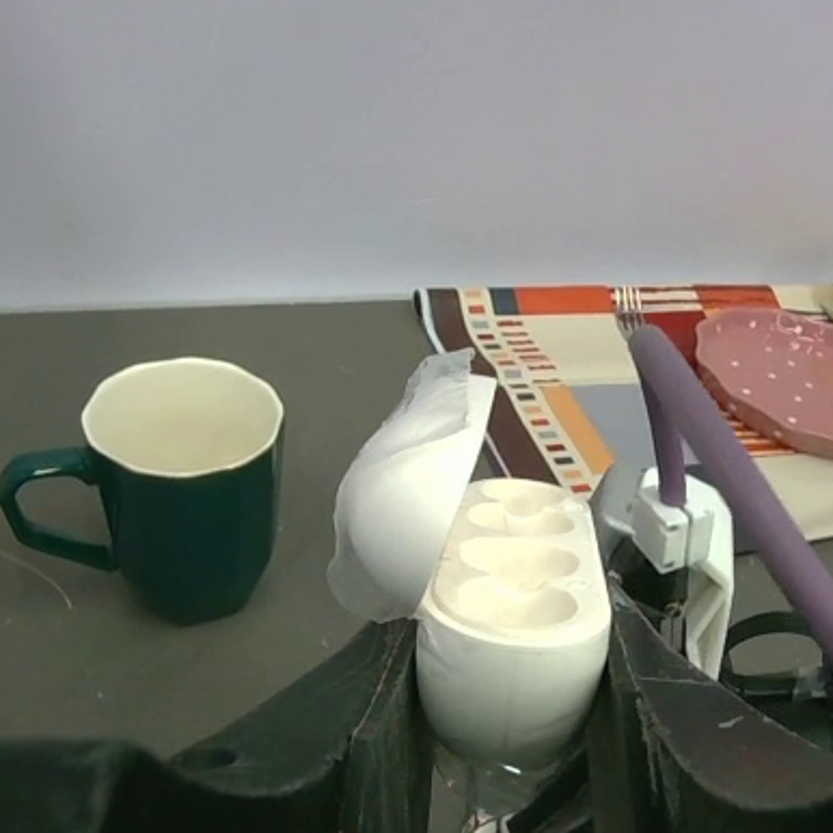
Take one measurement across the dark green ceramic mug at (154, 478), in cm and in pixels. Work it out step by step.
Real span ≈ 10.9 cm
Edges: (108, 568), (215, 361)
Span in the image = √((215 − 108)² + (568 − 361)²) = 233 px
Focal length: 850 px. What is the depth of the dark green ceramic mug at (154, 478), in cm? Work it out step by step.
Distance = focal length × real span / span in the image = 850 × 10.9 / 233 = 39.8 cm
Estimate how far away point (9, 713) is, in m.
0.369
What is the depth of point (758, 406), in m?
0.666
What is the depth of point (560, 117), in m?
0.681
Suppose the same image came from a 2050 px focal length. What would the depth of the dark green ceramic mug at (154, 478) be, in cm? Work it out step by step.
Distance = focal length × real span / span in the image = 2050 × 10.9 / 233 = 95.9 cm
